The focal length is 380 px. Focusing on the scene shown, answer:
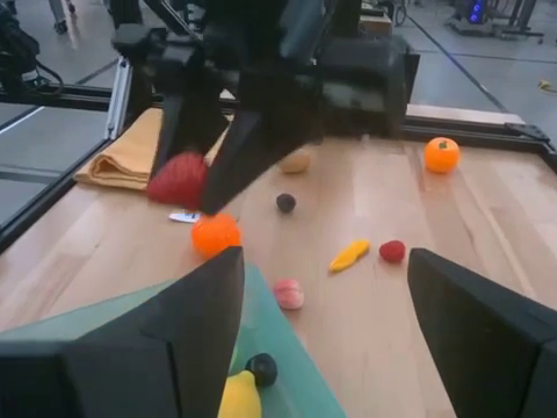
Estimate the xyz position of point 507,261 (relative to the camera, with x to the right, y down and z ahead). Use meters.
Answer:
(0.262, 0.060, 0.414)

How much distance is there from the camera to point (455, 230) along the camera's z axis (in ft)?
1.50

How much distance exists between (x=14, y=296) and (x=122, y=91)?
0.40 m

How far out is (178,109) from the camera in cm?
21.3

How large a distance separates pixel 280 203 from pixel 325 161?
15.0cm

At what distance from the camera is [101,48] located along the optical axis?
142.31 inches

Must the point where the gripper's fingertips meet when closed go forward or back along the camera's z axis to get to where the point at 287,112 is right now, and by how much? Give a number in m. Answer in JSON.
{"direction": "forward", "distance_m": 0.099}

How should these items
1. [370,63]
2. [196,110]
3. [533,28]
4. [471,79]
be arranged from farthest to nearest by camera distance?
[533,28] → [471,79] → [196,110] → [370,63]

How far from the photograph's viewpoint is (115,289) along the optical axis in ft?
1.20

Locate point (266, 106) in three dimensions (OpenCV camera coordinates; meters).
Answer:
(-0.006, -0.054, 0.196)

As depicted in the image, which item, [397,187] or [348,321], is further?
[397,187]

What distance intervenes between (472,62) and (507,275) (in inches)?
187.31

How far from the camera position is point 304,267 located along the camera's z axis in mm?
399

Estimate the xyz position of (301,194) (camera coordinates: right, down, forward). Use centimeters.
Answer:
(3.2, -2.0, 51.1)

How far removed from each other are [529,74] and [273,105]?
16.379 feet

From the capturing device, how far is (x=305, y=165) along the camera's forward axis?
54.6cm

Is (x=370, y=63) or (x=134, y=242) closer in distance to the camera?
(x=370, y=63)

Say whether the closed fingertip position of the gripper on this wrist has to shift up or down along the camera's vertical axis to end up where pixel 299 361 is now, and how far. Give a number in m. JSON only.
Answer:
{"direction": "down", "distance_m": 0.099}

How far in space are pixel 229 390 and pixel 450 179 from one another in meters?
0.46

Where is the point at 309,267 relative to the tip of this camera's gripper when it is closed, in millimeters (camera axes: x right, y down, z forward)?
(18, 45, 291)

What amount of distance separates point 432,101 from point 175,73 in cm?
330.0

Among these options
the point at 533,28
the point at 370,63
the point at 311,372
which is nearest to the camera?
the point at 370,63

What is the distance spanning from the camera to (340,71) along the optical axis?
0.598ft

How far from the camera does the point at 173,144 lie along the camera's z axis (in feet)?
0.68

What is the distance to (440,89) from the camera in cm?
335.5

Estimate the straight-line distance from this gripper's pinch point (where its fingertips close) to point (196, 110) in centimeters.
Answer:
14.9

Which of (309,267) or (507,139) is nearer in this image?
(309,267)
